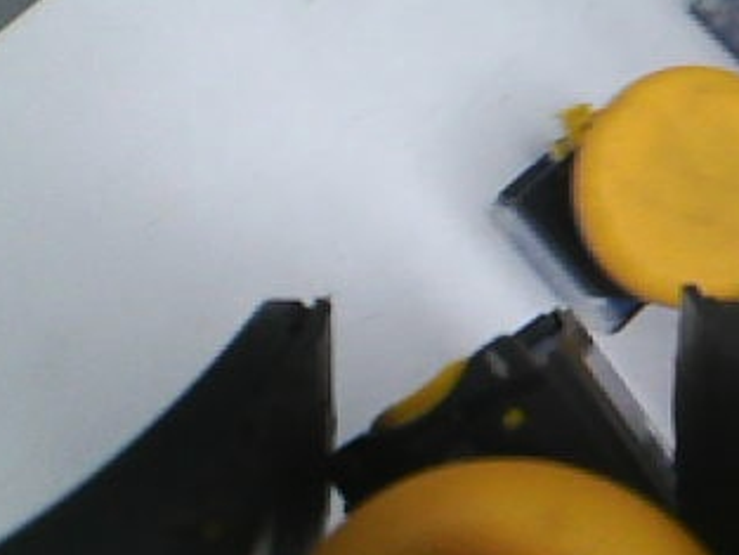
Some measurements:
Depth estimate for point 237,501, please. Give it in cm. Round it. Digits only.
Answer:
9
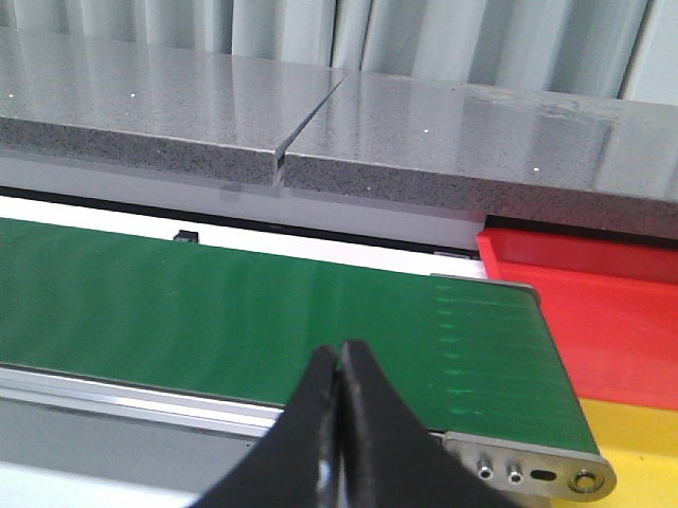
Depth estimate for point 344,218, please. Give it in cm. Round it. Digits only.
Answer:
57
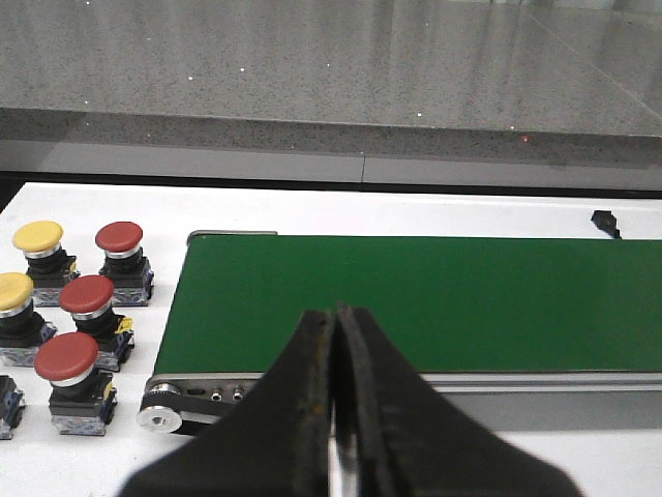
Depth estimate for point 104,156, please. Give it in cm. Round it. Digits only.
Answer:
61
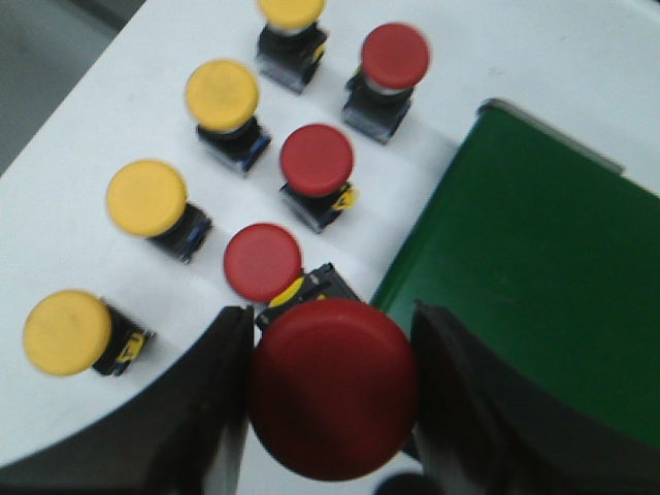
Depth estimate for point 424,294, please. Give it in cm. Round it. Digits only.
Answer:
25
